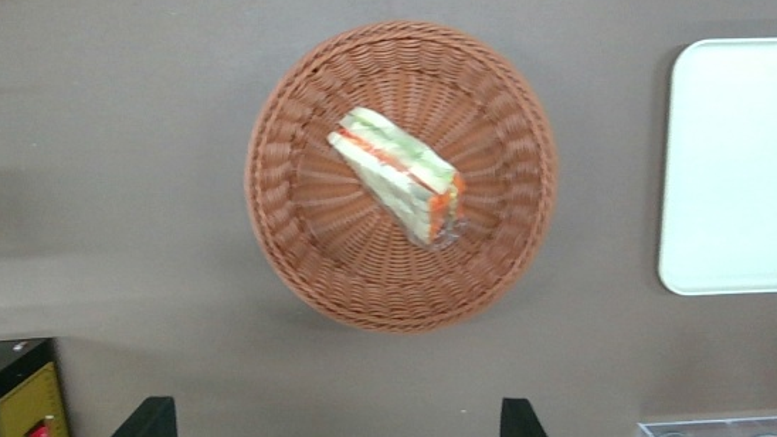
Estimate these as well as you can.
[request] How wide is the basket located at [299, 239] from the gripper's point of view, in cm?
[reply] 29.2 centimeters.
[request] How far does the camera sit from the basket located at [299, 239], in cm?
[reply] 55.8 centimeters.
